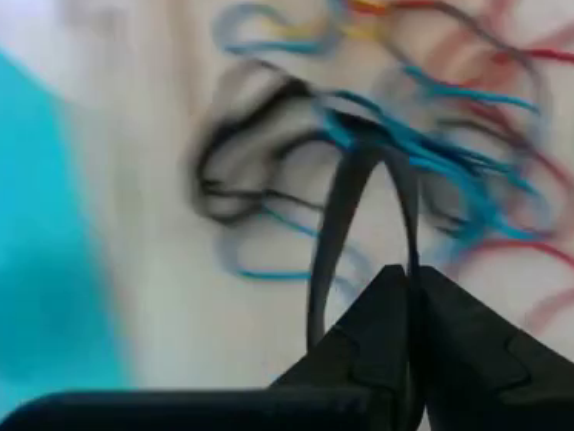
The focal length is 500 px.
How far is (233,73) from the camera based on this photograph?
24.9cm

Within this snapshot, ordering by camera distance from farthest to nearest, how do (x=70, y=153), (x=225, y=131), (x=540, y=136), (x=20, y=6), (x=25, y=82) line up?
(x=20, y=6) → (x=25, y=82) → (x=70, y=153) → (x=225, y=131) → (x=540, y=136)

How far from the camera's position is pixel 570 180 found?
0.554 feet

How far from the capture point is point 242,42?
0.830ft

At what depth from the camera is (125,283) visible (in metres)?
0.237

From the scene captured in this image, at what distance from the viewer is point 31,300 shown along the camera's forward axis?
0.838 feet

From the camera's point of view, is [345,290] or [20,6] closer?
[345,290]

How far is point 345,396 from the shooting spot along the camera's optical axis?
0.035m

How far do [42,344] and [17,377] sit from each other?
0.018 m

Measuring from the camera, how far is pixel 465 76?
0.649 feet

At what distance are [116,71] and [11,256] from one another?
0.108 metres

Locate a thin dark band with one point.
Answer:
[363,203]

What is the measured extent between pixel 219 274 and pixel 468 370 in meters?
0.163

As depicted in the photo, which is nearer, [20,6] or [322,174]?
[322,174]

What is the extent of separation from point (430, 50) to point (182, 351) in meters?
0.165

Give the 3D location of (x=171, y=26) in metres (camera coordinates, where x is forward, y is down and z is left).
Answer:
(0.277, -0.102, 0.061)

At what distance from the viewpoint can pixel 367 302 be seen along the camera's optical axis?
84 millimetres

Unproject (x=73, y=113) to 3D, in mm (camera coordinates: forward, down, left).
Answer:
(286, -55, 113)
